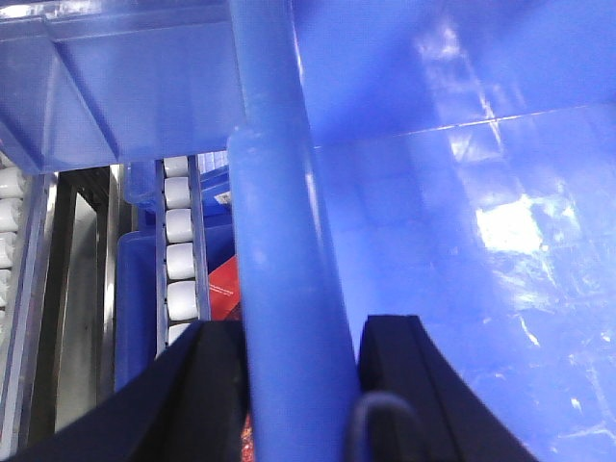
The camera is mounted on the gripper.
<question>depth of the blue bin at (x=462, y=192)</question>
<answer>About 29.4 cm</answer>
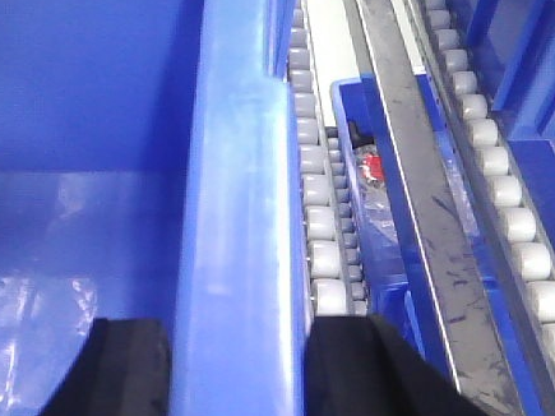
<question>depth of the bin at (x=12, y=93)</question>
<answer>About 28.1 cm</answer>
